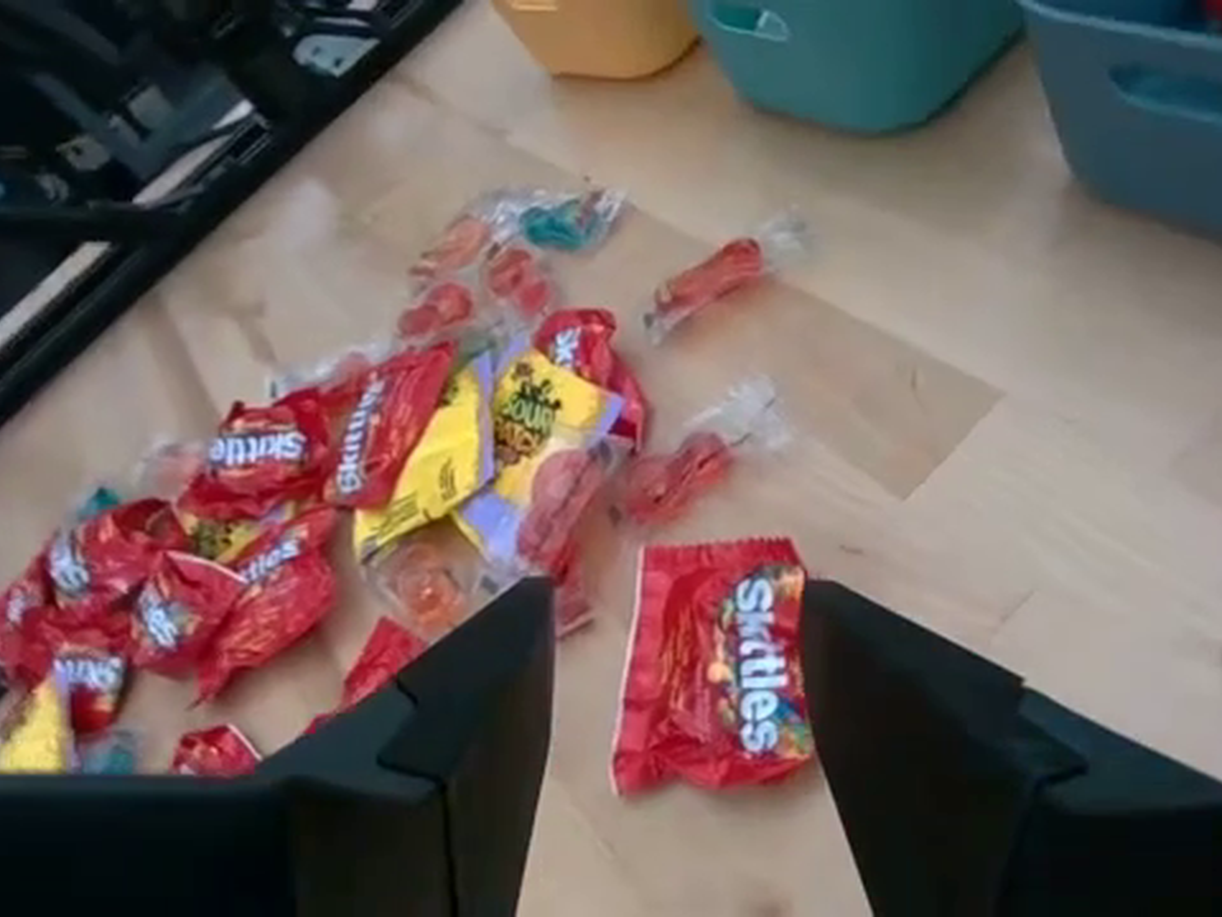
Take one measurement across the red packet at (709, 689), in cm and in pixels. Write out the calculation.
Physical size ≈ 7.9 cm
Edges: (701, 543), (715, 788)
Apparent size = sqrt((715 - 701)^2 + (788 - 543)^2) = 245 px
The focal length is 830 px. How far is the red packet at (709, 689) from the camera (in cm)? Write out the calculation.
Distance = focal length * physical size / apparent size = 830 * 7.9 / 245 = 26.8 cm
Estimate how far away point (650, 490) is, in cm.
29.5
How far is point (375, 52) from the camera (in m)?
0.63
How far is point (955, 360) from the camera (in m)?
0.28
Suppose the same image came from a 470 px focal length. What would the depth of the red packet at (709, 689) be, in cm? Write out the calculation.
Distance = focal length * physical size / apparent size = 470 * 7.9 / 245 = 15.2 cm
